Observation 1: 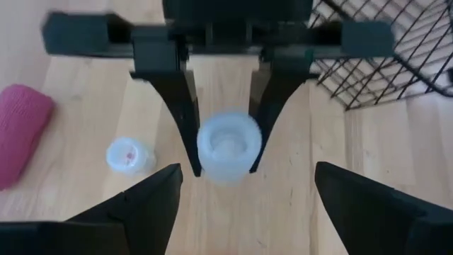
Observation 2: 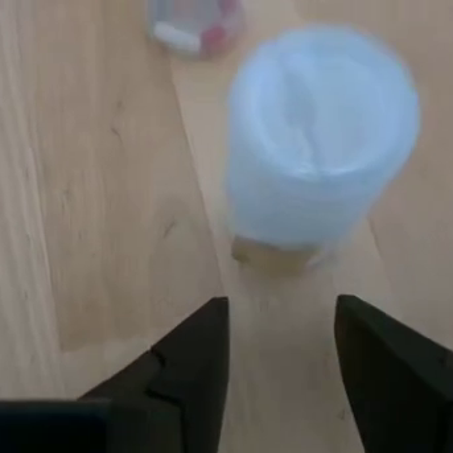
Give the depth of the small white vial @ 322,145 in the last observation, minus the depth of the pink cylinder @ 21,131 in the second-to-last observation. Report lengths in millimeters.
-157 millimetres
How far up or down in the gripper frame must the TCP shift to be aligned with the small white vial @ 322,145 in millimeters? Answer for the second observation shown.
up 46 millimetres
